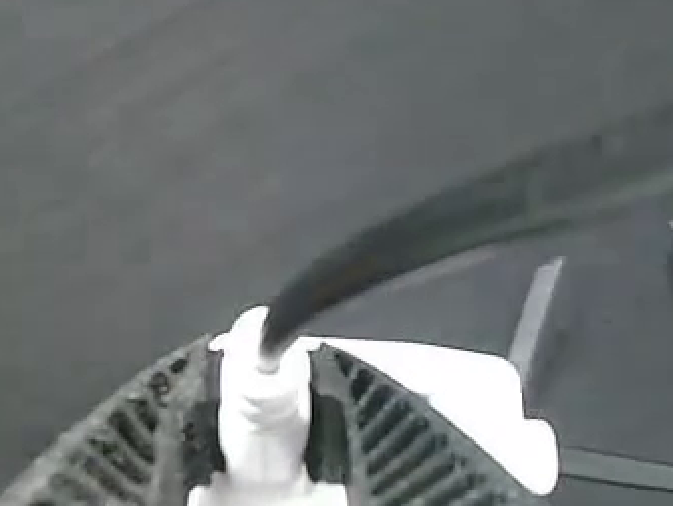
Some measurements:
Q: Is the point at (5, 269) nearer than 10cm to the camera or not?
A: No
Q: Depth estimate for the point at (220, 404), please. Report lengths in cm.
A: Around 12.0cm
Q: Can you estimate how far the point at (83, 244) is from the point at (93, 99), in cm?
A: Around 4.5cm
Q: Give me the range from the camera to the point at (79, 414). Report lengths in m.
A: Around 0.199m
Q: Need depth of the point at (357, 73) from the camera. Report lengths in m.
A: Around 0.265m
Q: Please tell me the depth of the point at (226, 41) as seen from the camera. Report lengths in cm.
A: Around 26.2cm
